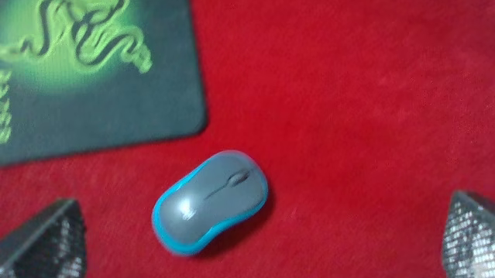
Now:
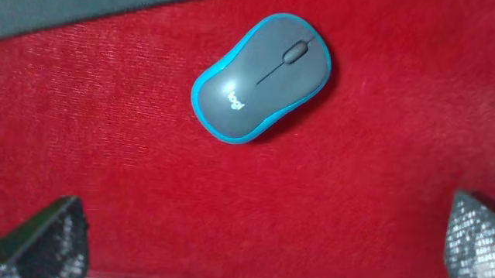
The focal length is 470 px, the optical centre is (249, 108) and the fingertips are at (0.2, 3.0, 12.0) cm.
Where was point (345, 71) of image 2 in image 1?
[280, 199]
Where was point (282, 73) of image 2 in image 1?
[227, 191]
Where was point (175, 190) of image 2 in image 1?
out of view
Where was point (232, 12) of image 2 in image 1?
[193, 151]
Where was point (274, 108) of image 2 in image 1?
[220, 219]
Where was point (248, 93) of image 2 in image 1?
[198, 206]
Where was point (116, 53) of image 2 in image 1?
[97, 180]
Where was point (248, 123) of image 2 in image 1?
[197, 233]
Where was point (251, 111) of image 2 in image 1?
[200, 220]
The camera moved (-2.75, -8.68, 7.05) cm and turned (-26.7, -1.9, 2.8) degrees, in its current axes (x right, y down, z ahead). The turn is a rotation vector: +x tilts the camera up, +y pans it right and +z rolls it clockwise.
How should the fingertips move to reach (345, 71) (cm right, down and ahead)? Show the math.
Match in image 1: (280, 199)
Lens distortion: small
Without the rotation = (280, 199) rotated by (26.7, 1.9, -2.8) degrees = (296, -27)
Shift in y = -27 - 71 = -98 px
Pixels from centre = -27 - 108 = -135 px
Depth = (focal length * move down - pixels from centre * move ahead) / shift = (470 * (-8.68) - (-135) * 7.05) / (-98) = (-4079.6 - (-951.75)) / (-98) = -3127.85 / (-98) = 31.9 cm
Right of the camera = (x - centre x) * depth / focal length = (345 - 249) * 31.9 / 470 = 6.5 cm
Down from the camera = (y - centre y) * depth / focal length = (71 - 108) * 31.9 / 470 = -2.5 cm
From the fingertips = (right, down, depth) - fingertips = (6.5, -2.5, 31.9) - (0.2, 3.0, 12.0) = (6.3, -5.5, 19.9) cm
Between the fingers? no
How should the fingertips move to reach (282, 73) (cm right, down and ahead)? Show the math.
Match in image 1: (227, 191)
Lens distortion: small
Without the rotation = (227, 191) rotated by (26.7, 1.9, -2.8) degrees = (241, -32)
Shift in y = -32 - 73 = -105 px
Pixels from centre = -32 - 108 = -140 px
Depth = (focal length * move down - pixels from centre * move ahead) / shift = (470 * (-8.68) - (-140) * 7.05) / (-105) = (-4079.6 - (-987)) / (-105) = -3092.6 / (-105) = 29.5 cm
Right of the camera = (x - centre x) * depth / focal length = (282 - 249) * 29.5 / 470 = 2.1 cm
Down from the camera = (y - centre y) * depth / focal length = (73 - 108) * 29.5 / 470 = -2.2 cm
From the fingertips = (right, down, depth) - fingertips = (2.1, -2.2, 29.5) - (0.2, 3.0, 12.0) = (1.9, -5.2, 17.5) cm
Between the fingers? no
